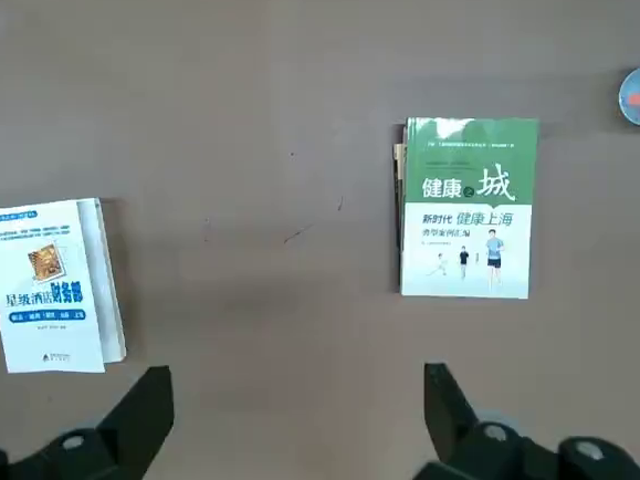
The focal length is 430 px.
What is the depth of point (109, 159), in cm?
60.9
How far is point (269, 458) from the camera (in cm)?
65.0
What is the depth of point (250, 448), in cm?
64.9
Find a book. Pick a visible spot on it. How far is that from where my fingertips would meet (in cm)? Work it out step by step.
Where the fingertips would meet: at (301, 366), depth ≈ 15.6 cm
Book: at (48, 258), depth ≈ 58.7 cm
Forward = object depth - fingertip depth = 58.7 - 15.6 = 43.1 cm
Right of the fingertips ≈ -37.4 cm
Down from the fingertips ≈ 0.3 cm
Straight-line distance = sqrt(forward^2 + right^2 + down^2) = sqrt(43.1^2 + (-37.4)^2 + 0.3^2) = 57.1 cm
